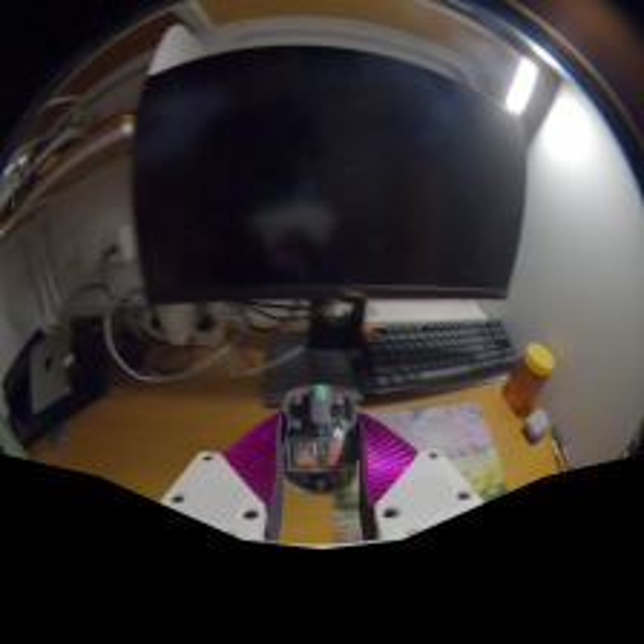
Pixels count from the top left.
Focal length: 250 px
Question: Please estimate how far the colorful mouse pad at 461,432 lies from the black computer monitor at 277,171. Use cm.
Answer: Estimated: 44.8 centimeters.

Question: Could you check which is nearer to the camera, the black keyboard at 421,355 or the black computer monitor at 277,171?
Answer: The black computer monitor sits closer.

